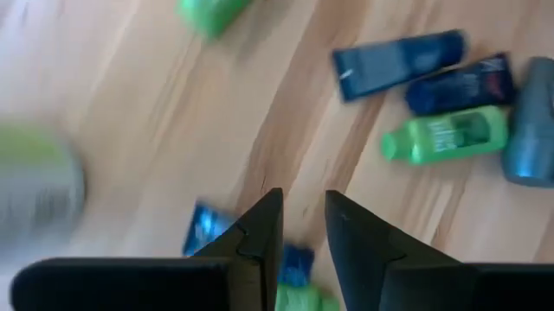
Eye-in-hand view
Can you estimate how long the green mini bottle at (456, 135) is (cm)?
about 10.1 centimeters

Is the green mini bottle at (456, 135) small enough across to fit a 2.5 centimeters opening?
no

